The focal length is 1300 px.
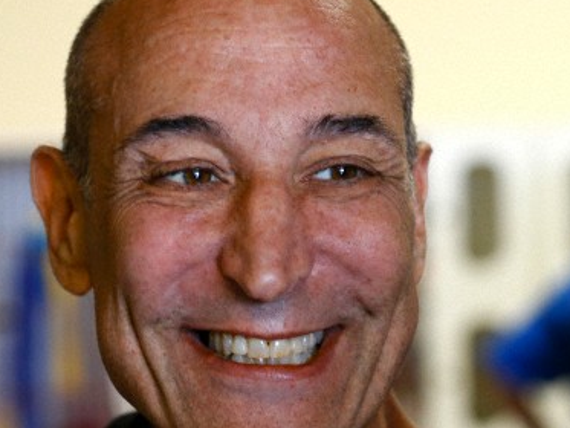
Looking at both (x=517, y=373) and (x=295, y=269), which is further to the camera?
(x=517, y=373)

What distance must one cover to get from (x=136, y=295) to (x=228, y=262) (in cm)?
9

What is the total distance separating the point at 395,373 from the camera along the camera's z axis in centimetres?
108

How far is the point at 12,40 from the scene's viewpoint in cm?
391

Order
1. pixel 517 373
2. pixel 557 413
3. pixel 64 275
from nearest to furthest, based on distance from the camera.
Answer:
pixel 64 275 < pixel 517 373 < pixel 557 413

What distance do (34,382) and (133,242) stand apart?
7.46 feet

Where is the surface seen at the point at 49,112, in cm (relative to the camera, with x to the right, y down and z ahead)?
(-71, -31, 392)

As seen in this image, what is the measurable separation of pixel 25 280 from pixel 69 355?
22 centimetres

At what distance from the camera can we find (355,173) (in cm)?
106

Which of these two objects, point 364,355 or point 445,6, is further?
point 445,6

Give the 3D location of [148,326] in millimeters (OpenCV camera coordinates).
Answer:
(-110, 91, 1046)

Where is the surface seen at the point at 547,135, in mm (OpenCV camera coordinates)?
(683, -204, 3382)

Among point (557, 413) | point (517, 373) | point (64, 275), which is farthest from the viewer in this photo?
point (557, 413)

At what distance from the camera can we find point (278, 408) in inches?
40.3

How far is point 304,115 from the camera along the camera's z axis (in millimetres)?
1012

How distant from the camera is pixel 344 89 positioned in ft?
3.40

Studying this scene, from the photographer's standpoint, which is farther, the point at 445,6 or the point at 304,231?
the point at 445,6

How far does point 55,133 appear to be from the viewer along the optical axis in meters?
3.80

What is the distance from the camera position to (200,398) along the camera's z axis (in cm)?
104

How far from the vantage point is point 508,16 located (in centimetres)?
403

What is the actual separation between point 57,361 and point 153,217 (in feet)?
7.46

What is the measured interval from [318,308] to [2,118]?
9.94 feet

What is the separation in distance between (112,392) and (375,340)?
2251 millimetres
